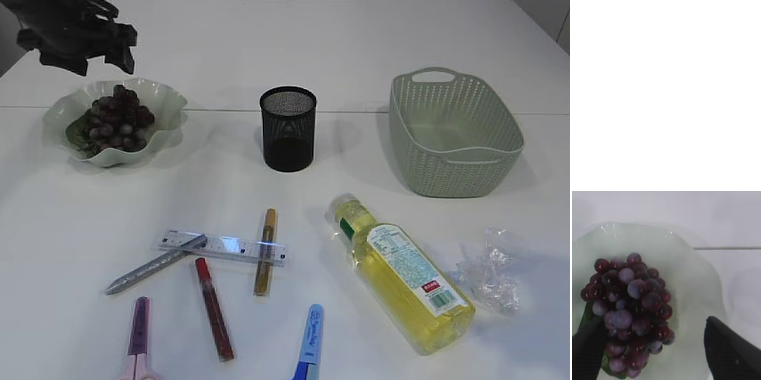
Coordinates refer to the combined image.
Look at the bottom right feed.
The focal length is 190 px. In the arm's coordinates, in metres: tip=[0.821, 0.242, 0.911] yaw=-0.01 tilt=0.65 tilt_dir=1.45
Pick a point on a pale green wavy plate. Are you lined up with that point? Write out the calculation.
Pale green wavy plate: at (690, 269)
Where the gripper would land if it went straight down: (648, 331)
Error right in the image ≈ 0.055 m
Error up in the image ≈ 0.076 m
Image right, in the arm's axes = (cos(yaw), sin(yaw)) = (cos(-0.01), sin(-0.01)) = (1.000, -0.010)
Image up, in the arm's axes = (-sin(yaw), cos(yaw)) = (0.010, 1.000)
Move = error right × image right + error up × image up = 0.055 × (1.000, -0.010) + 0.076 × (0.010, 1.000) = (0.056, 0.075) m
Goal = tip + move = (0.821, 0.242) + (0.056, 0.075) = (0.877, 0.317) m
Distance to move = √(0.056² + 0.075²) = 0.094 m
Lined up (within 0.02 m)? 0.094 ≥ 0.02, so no
